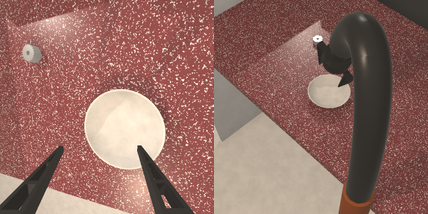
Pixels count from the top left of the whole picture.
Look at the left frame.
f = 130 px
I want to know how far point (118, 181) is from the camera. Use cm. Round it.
Estimated at 26cm.
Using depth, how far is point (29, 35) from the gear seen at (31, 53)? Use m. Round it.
roughly 0.05m
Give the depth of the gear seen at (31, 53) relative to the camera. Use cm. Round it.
Its depth is about 27cm.
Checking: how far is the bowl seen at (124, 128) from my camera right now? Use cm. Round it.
Its depth is about 24cm.
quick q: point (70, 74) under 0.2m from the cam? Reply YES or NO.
NO
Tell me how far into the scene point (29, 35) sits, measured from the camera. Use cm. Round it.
Looks like 29cm.
